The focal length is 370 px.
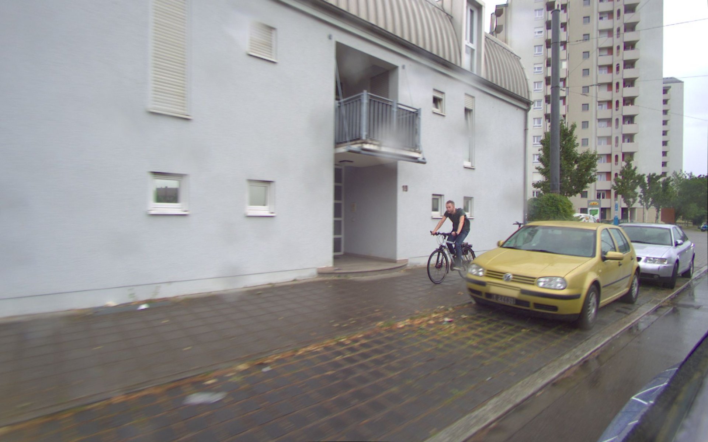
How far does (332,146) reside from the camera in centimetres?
814

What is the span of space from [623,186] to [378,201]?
27.3 m

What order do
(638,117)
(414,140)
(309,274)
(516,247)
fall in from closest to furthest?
(516,247) < (309,274) < (414,140) < (638,117)

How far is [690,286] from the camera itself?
28.0 feet

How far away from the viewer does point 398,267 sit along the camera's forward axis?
29.8 ft

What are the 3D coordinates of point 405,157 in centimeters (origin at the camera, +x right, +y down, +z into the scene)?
(133, -135, 861)

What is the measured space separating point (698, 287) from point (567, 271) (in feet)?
20.5

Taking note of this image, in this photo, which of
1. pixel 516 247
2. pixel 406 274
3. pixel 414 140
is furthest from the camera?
pixel 414 140

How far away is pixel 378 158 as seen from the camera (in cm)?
931

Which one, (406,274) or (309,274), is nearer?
(309,274)

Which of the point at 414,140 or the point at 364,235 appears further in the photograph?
the point at 364,235

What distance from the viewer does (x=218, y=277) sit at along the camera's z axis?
653 cm

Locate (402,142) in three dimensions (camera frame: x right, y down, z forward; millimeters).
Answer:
(1221, -1622, 8336)

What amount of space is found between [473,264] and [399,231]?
3.88m

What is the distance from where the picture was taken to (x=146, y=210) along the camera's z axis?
581 centimetres

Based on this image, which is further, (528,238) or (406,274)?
(406,274)

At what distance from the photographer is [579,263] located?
16.4 ft

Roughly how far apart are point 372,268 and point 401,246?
1586 millimetres

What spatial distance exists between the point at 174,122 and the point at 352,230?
239 inches

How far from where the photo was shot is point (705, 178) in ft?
208

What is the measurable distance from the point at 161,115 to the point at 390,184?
569 cm

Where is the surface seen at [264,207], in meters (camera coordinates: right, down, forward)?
(-1.68, -0.17, 7.23)

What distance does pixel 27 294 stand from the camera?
191 inches
